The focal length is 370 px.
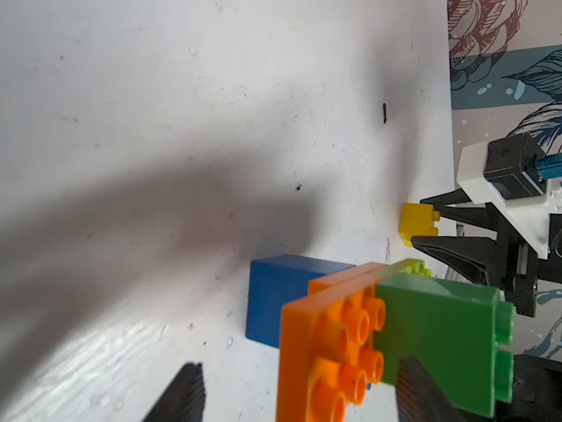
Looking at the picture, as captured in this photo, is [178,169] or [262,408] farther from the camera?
[262,408]

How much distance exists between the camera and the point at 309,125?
0.201m

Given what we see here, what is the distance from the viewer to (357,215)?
0.270 meters

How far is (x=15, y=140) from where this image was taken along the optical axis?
0.291 ft

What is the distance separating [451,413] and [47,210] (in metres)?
0.102

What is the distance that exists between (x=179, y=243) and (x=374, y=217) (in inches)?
7.94

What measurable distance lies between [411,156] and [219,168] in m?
0.297

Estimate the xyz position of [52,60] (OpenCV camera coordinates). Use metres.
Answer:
(-0.057, -0.036, 0.092)

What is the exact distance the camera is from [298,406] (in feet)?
0.325

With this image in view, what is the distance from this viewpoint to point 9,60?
0.085 meters

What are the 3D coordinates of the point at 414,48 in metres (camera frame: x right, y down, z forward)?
(0.143, -0.164, 0.377)

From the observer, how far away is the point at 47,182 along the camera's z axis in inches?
3.77

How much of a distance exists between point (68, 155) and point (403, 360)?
98 mm

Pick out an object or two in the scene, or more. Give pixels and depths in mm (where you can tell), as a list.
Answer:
- green brick [439, 340]: 121 mm
- orange brick [319, 355]: 101 mm
- blue brick [278, 293]

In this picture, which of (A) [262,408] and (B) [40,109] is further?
(A) [262,408]

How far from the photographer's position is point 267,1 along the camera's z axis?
162 mm

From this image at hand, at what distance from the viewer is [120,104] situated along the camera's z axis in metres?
0.109

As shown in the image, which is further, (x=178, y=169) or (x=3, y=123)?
(x=178, y=169)
